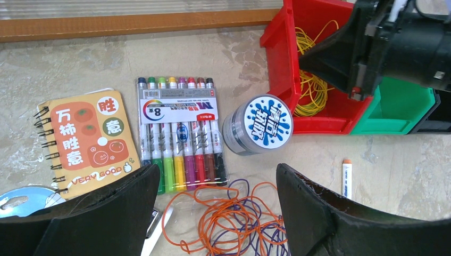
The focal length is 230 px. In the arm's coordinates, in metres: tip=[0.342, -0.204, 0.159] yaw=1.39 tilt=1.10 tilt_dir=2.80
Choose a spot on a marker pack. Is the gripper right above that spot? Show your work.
Marker pack: pixel (181, 138)
Spot straight below the gripper: (187, 176)
Offset right in the picture ~ -0.010 m
Offset up in the picture ~ 0.045 m
Picture right, in the arm's axes = (cos(yaw), sin(yaw)) = (cos(1.39), sin(1.39)) = (0.180, 0.984)
Picture up, in the arm's axes = (-sin(yaw), cos(yaw)) = (-0.984, 0.180)
Move = offset right * picture right + offset up * picture up = -0.010 * (0.180, 0.984) + 0.045 * (-0.984, 0.180) = (-0.046, -0.002) m
Target = tip + move = (0.342, -0.204) + (-0.046, -0.002) = (0.296, -0.206) m
Length of the move = sqrt((-0.046)**2 + (-0.002)**2) = 0.046 m
Lined up (within 0.02 m)? 0.046 >= 0.02, so no
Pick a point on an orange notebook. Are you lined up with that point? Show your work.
Orange notebook: pixel (83, 122)
Spot straight below the gripper: (187, 176)
Offset right in the picture ~ -0.116 m
Offset up in the picture ~ 0.055 m
Picture right, in the arm's axes = (cos(yaw), sin(yaw)) = (cos(1.39), sin(1.39)) = (0.180, 0.984)
Picture up, in the arm's axes = (-sin(yaw), cos(yaw)) = (-0.984, 0.180)
Move = offset right * picture right + offset up * picture up = -0.116 * (0.180, 0.984) + 0.055 * (-0.984, 0.180) = (-0.075, -0.104) m
Target = tip + move = (0.342, -0.204) + (-0.075, -0.104) = (0.267, -0.308) m
Length of the move = sqrt((-0.075)**2 + (-0.104)**2) = 0.128 m
Lined up (within 0.02 m)? 0.128 >= 0.02, so no
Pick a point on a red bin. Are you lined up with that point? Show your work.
Red bin: pixel (307, 14)
Spot straight below the gripper: (187, 176)
Offset right in the picture ~ 0.149 m
Offset up in the picture ~ 0.223 m
Picture right, in the arm's axes = (cos(yaw), sin(yaw)) = (cos(1.39), sin(1.39)) = (0.180, 0.984)
Picture up, in the arm's axes = (-sin(yaw), cos(yaw)) = (-0.984, 0.180)
Move = offset right * picture right + offset up * picture up = 0.149 * (0.180, 0.984) + 0.223 * (-0.984, 0.180) = (-0.193, 0.187) m
Target = tip + move = (0.342, -0.204) + (-0.193, 0.187) = (0.149, -0.017) m
Length of the move = sqrt((-0.193)**2 + 0.187**2) = 0.269 m
Lined up (within 0.02 m)? 0.269 >= 0.02, so no
